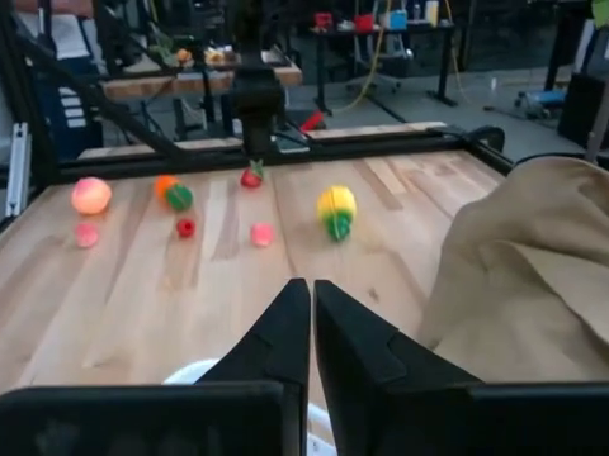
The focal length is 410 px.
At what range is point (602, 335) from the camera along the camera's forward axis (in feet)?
0.917

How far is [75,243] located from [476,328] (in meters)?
0.454

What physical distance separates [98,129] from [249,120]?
4.279 feet

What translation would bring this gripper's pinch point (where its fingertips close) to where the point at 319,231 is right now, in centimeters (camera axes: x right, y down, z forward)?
(1.3, -1.4, 40.0)

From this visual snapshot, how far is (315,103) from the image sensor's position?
13.562 ft

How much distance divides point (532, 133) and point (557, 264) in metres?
3.351

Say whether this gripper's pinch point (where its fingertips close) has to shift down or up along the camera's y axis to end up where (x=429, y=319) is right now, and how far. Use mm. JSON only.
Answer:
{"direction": "down", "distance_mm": 61}

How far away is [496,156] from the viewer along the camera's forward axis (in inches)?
26.54

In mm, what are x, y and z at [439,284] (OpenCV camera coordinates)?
(129, 54, 403)

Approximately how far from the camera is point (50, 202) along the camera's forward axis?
0.604 metres

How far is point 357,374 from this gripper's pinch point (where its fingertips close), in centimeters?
4.2

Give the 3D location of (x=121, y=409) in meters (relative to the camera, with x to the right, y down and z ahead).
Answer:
(-0.015, 0.015, 0.034)

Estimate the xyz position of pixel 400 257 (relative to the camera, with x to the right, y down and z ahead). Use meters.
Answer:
(0.103, 0.032, 0.456)

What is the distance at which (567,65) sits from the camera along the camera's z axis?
3.947 metres

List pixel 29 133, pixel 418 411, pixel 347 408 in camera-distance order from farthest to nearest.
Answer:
1. pixel 29 133
2. pixel 347 408
3. pixel 418 411

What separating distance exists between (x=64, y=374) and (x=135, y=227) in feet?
0.797

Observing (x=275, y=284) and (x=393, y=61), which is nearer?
(x=275, y=284)

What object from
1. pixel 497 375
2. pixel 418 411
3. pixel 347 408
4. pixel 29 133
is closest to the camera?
pixel 418 411

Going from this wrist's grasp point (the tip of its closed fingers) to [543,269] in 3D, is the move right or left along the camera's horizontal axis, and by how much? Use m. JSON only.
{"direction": "right", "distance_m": 0.184}

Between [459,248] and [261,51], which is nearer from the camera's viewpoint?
[459,248]

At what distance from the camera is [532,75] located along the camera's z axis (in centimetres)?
452.5

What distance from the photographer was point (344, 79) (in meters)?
4.699

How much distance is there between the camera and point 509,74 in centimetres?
456.6

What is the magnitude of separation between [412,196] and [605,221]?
26.9cm

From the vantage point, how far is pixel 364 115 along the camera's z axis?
12.362 feet

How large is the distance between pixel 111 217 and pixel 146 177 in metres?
0.135

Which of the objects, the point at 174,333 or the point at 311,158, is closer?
the point at 174,333
